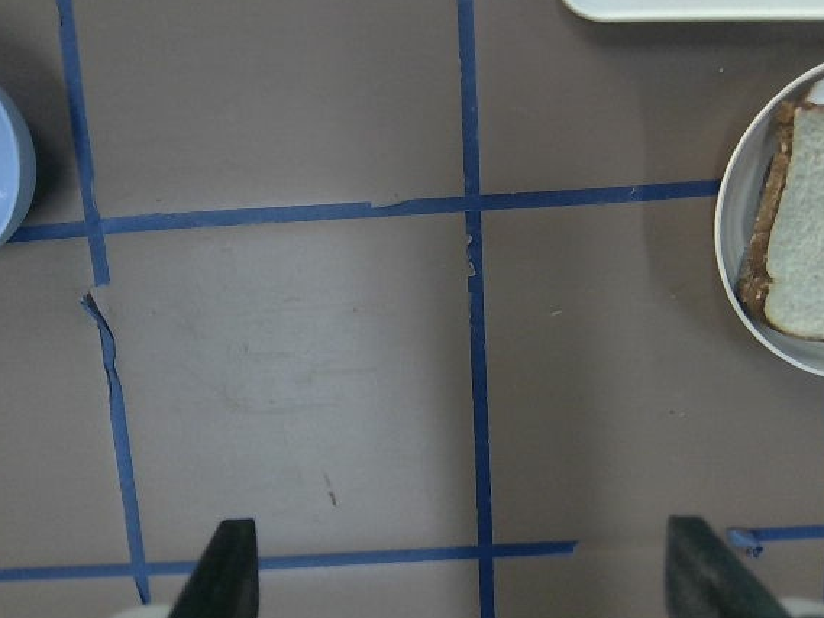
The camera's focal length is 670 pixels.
Prompt: Is the bread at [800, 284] positioned less than 30 inches from the arm's fingertips?
Response: yes

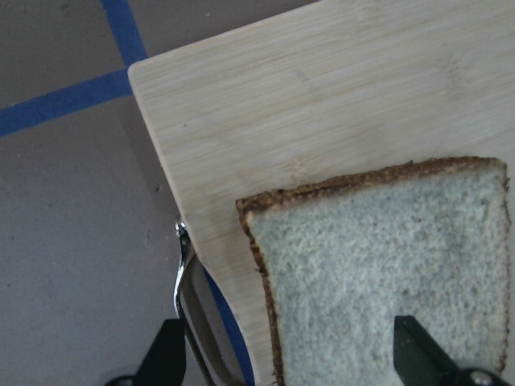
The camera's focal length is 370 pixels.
Prompt: Is the wooden cutting board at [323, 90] positioned less than 2 inches from the arm's fingertips?
Response: no

